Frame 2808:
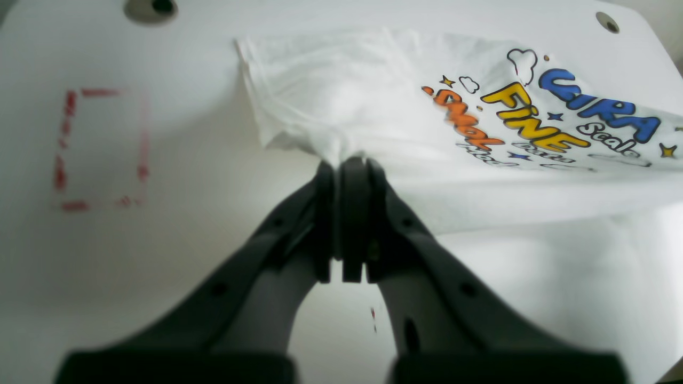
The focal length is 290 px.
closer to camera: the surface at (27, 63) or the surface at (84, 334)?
the surface at (84, 334)
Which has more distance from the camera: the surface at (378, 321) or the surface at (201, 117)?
the surface at (201, 117)
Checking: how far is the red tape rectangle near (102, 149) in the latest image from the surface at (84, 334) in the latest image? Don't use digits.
nineteen centimetres
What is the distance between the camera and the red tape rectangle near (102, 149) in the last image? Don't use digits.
thirty-two centimetres
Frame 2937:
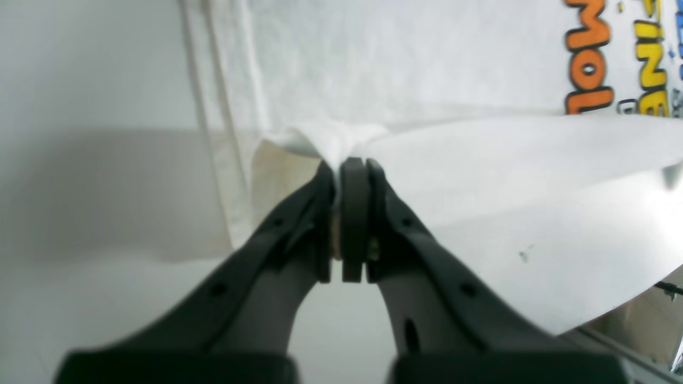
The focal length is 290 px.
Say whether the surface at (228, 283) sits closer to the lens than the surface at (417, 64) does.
yes
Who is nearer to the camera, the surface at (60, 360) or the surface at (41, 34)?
the surface at (41, 34)
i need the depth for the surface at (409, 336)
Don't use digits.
eight centimetres
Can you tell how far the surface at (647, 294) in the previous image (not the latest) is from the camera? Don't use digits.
thirty-six centimetres
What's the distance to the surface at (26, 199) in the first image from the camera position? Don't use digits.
twenty-eight centimetres
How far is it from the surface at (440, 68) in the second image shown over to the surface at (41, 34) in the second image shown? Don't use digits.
twenty centimetres
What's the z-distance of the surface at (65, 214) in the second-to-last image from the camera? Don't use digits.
twenty-nine centimetres
